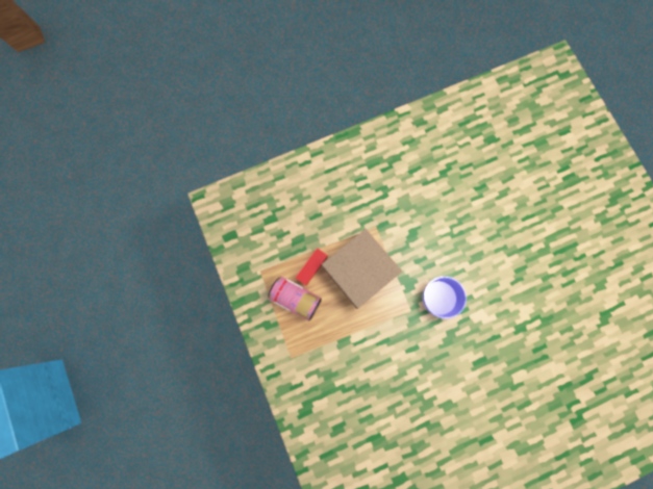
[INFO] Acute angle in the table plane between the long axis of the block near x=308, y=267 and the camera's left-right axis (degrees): 54 degrees
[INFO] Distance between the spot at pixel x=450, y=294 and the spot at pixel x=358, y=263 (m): 0.259m
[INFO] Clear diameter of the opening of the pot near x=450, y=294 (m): 0.097m
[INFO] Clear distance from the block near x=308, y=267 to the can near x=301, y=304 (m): 0.009m
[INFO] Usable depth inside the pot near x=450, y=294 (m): 0.052m
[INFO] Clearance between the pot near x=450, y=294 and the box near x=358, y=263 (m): 0.071m
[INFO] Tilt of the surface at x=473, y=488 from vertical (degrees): 90 degrees
